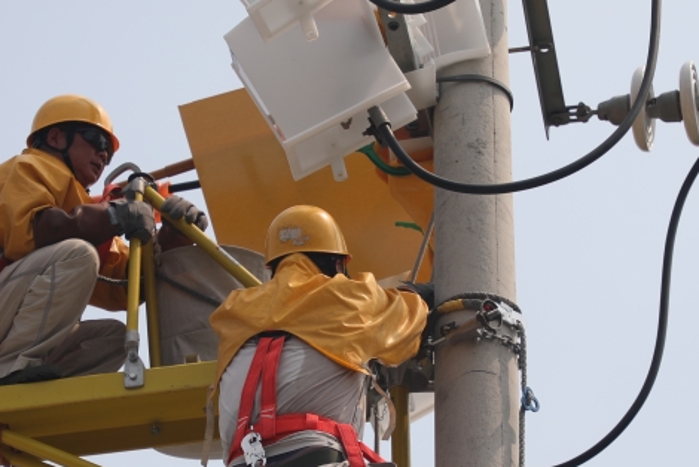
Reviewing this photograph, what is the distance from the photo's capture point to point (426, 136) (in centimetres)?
1242

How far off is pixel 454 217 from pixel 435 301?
11.1 inches

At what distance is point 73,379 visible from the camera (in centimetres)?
1255

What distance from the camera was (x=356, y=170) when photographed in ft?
47.4

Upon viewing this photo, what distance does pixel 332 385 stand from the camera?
446 inches

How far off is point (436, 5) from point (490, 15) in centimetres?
153

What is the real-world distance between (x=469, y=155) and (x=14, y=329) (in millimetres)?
2070

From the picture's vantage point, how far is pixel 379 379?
38.9 ft

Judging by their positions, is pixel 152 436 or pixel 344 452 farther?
pixel 152 436

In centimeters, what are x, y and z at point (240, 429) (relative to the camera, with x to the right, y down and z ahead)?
(-33, 59, 1115)

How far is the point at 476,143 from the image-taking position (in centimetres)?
1155

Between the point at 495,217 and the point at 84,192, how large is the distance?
2.87 meters

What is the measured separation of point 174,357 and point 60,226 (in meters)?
0.68

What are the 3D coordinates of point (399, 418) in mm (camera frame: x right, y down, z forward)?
(170, 631, 12495)

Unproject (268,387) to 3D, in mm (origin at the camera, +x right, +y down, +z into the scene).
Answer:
(-248, 470, 11202)

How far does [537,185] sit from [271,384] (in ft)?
3.33

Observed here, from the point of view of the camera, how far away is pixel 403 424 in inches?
495

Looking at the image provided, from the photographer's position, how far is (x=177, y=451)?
1337cm

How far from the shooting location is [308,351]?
37.4ft

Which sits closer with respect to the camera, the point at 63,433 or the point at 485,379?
the point at 485,379
